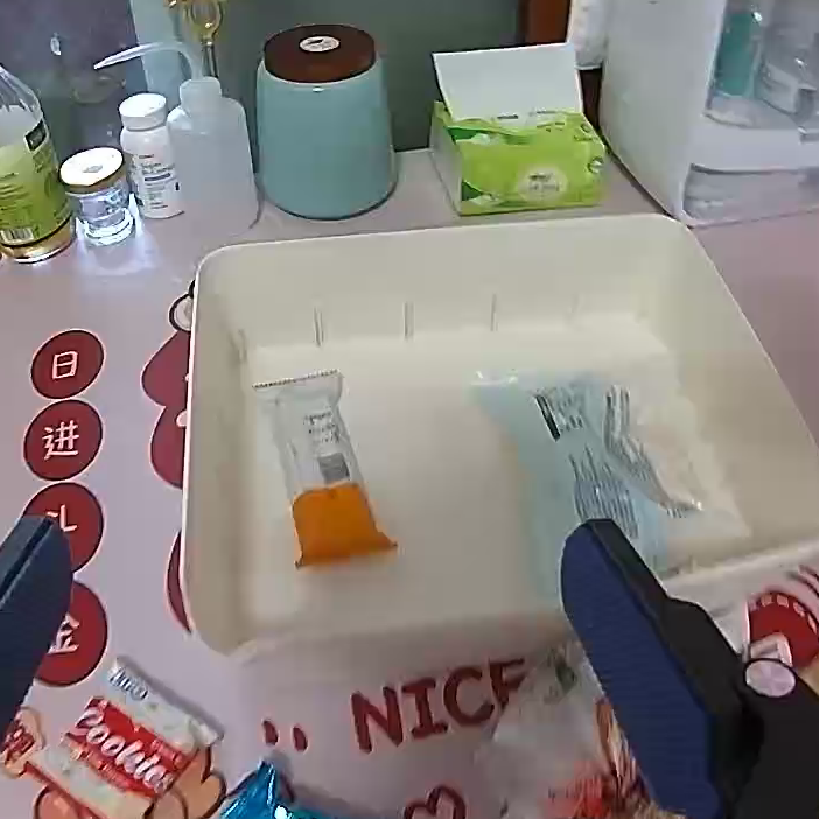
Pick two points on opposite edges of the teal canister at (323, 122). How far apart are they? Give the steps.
True size ≈ 10.2 cm
Opposite edges: (257, 131), (389, 114)
Apparent size = √((389 - 257)² + (131 - 114)²) = 133 px
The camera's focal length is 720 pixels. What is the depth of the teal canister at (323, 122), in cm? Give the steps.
Distance from the camera = focal length · true size / apparent size = 720 · 10.2 / 133 = 55.2 cm
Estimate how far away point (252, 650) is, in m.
0.26
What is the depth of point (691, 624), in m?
0.08
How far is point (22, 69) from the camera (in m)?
0.55
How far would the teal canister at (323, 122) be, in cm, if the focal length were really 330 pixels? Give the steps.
Distance from the camera = focal length · true size / apparent size = 330 · 10.2 / 133 = 25.3 cm
